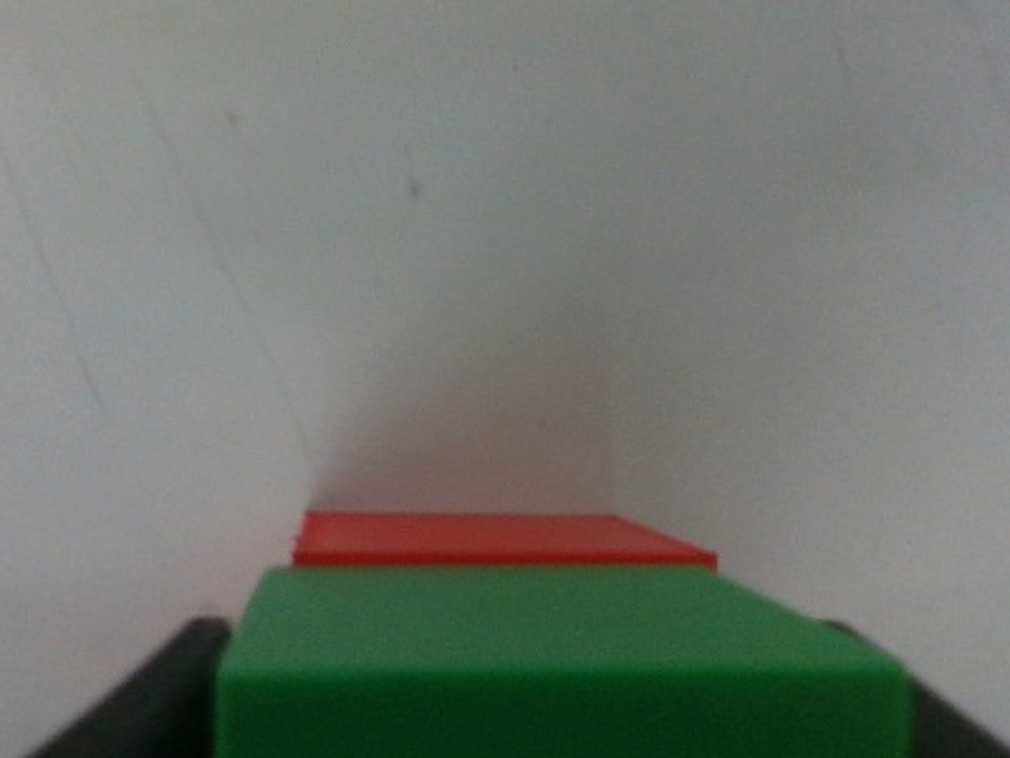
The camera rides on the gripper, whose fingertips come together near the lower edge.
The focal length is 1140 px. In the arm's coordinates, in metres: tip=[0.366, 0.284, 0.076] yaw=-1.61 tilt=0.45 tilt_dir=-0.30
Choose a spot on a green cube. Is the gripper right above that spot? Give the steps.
Green cube: at (556, 713)
Spot straight below the gripper: (495, 725)
Error right in the image ~ -0.001 m
Error up in the image ~ 0.007 m
Image right, in the arm's axes = (cos(yaw), sin(yaw)) = (cos(-1.61), sin(-1.61)) = (-0.039, -0.999)
Image up, in the arm's axes = (-sin(yaw), cos(yaw)) = (0.999, -0.039)
Move = error right * image right + error up * image up = -0.001 * (-0.039, -0.999) + 0.007 * (0.999, -0.039) = (0.007, 0.001) m
Target = tip + move = (0.366, 0.284) + (0.007, 0.001) = (0.373, 0.285) m
Length of the move = sqrt(0.007**2 + 0.001**2) = 0.007 m
Lined up (within 0.02 m)? 0.007 < 0.02, so yes
